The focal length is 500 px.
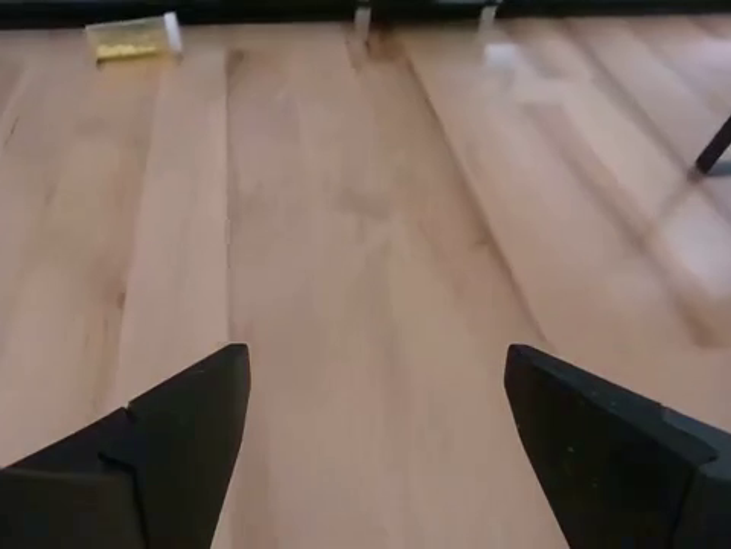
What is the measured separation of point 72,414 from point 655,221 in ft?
0.996

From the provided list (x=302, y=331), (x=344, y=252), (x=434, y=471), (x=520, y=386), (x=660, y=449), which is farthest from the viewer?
(x=344, y=252)

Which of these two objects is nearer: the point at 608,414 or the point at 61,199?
the point at 608,414

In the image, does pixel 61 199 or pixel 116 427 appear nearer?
pixel 116 427

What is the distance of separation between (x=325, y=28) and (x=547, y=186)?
0.231 m

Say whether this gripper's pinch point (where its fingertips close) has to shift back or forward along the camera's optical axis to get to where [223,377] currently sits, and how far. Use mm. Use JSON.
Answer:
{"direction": "back", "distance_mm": 23}

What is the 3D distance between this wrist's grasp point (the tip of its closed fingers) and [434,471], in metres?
0.093

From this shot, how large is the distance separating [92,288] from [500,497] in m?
0.194

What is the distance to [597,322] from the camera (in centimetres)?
23.4

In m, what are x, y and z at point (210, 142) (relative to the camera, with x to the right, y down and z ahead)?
(-0.094, -0.080, 0.295)

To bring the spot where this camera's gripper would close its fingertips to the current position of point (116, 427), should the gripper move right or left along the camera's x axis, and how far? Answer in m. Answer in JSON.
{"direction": "left", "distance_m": 0.039}

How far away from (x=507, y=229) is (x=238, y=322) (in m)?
0.150

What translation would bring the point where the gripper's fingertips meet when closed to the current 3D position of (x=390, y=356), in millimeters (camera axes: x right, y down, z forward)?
(5, 16, 103)

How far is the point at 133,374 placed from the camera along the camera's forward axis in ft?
0.642

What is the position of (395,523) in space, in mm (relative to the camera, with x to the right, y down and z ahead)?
(10, 86, 170)

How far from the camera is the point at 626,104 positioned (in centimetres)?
36.2

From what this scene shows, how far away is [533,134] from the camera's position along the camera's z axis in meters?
0.328

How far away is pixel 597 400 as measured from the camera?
79mm

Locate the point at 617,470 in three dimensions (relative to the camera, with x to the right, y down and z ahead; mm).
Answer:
(37, 29, 73)

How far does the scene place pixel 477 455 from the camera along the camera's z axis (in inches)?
7.42

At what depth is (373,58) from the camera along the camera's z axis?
375 millimetres

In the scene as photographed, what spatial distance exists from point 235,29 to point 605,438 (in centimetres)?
40.8

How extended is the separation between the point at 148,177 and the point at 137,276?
0.072 metres

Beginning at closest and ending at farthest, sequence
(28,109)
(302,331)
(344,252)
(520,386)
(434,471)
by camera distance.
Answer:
(520,386)
(434,471)
(302,331)
(344,252)
(28,109)

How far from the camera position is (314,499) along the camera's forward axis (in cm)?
17.3

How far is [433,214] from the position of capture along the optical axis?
271mm
